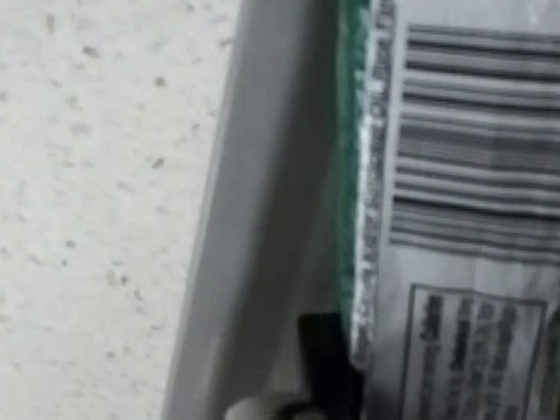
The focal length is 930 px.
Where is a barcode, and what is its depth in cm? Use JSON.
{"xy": [496, 107], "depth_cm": 11.8}
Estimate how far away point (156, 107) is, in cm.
17.3
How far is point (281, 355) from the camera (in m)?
0.203
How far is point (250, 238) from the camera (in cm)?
17.2
